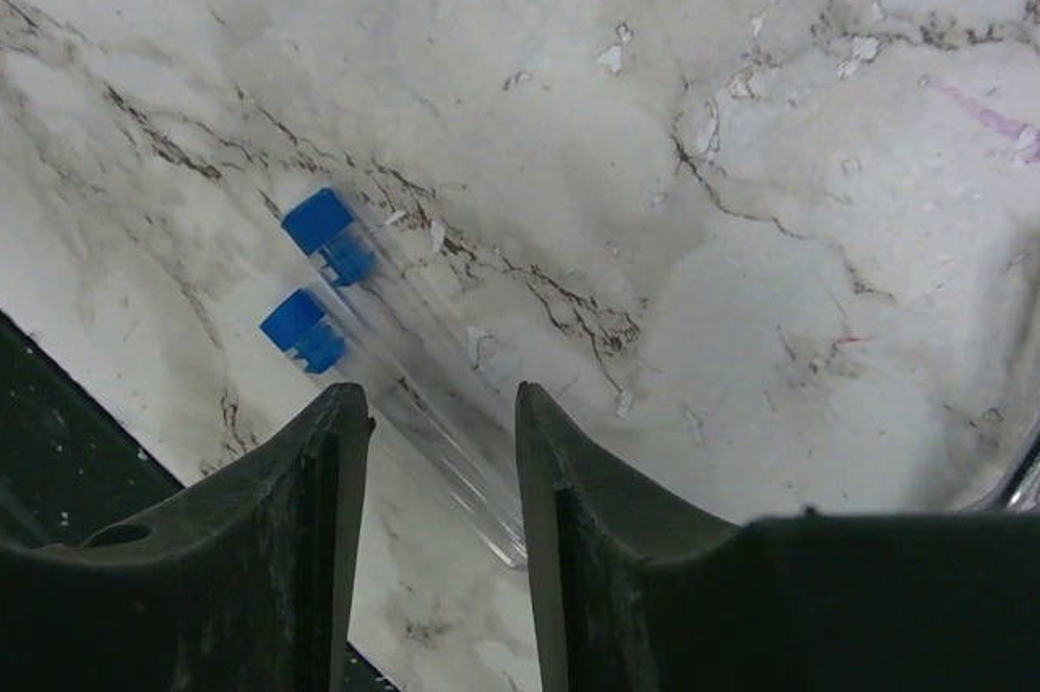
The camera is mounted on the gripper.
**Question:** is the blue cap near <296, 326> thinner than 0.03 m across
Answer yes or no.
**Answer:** yes

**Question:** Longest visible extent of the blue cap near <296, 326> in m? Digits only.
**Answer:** 0.018

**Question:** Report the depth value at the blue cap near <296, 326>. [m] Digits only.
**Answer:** 0.156

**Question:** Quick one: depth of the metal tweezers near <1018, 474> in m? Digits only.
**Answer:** 0.141

